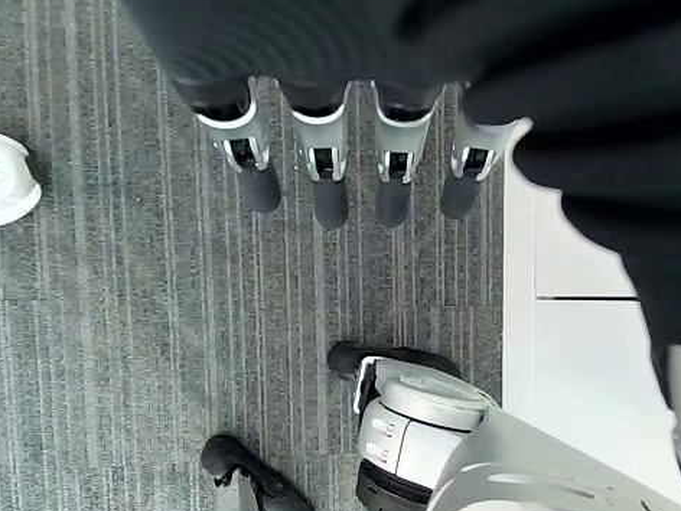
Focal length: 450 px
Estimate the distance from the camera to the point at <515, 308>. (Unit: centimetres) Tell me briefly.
Its depth is about 61.3 centimetres.
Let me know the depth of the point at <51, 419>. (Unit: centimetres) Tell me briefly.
About 64.3 centimetres from the camera.
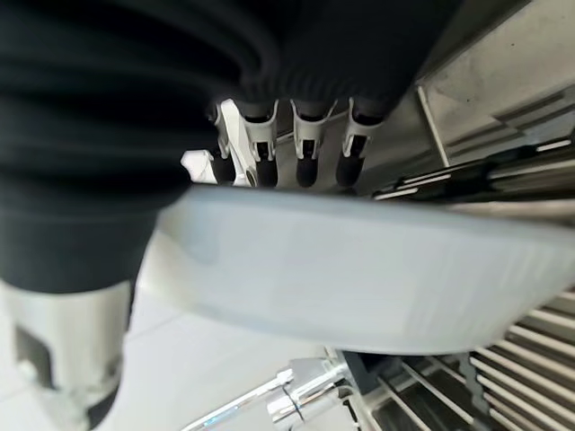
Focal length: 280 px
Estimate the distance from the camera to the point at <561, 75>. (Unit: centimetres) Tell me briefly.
Its depth is about 20.6 centimetres.
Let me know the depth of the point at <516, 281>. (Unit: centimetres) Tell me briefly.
About 8.0 centimetres from the camera.
